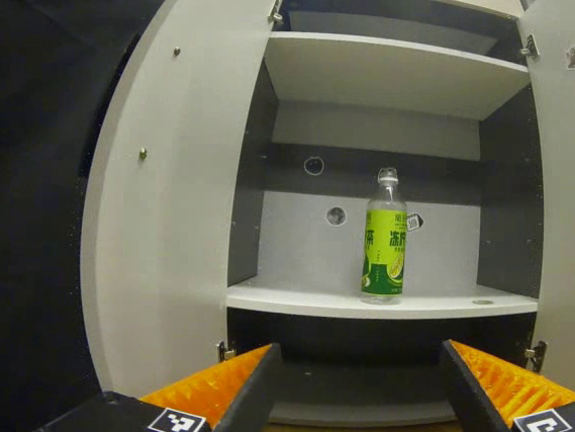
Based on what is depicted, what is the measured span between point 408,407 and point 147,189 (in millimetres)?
489

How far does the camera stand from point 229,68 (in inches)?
12.68

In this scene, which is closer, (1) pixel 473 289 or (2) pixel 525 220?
(2) pixel 525 220

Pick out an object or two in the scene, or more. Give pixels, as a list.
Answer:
- clear bottle [382,239]

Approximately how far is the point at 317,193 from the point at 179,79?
1.549 feet

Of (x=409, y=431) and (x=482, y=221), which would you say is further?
(x=482, y=221)

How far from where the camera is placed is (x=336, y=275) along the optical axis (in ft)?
2.168

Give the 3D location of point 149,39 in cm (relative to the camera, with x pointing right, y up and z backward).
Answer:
(-10.2, 12.6, -17.3)

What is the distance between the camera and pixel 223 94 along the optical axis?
12.69 inches

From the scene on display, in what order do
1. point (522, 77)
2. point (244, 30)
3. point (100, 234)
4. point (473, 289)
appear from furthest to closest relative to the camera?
point (473, 289)
point (522, 77)
point (244, 30)
point (100, 234)

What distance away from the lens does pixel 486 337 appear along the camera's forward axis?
51.7 centimetres

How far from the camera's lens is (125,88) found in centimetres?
16.9

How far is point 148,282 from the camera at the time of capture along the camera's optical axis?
0.700 ft

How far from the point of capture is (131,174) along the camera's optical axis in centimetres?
19.0

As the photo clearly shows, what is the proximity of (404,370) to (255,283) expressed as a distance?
13.76 inches

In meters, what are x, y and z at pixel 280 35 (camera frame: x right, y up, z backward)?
(-0.030, 0.317, -0.447)

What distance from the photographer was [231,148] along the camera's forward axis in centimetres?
37.8

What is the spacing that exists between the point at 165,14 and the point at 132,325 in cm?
23.2
